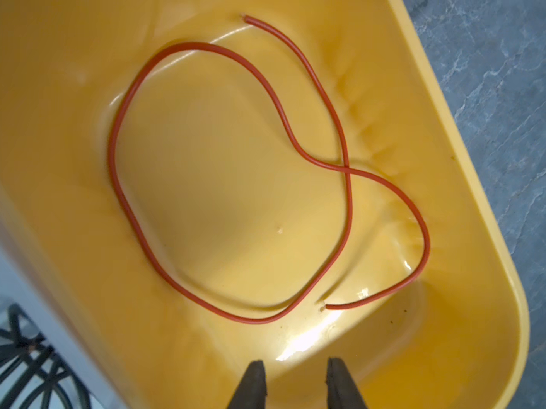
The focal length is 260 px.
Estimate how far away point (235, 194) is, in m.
0.159
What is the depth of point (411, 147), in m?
0.132
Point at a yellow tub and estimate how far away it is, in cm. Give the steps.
Pixel: (35, 209)
Edges: (12, 231), (500, 231)
Apparent span = 500 - 12 = 488 px
True span ≈ 19.1 cm
Distance = focal length · true span / apparent span = 260 · 19.1 / 488 = 10.2 cm
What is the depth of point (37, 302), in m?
0.089
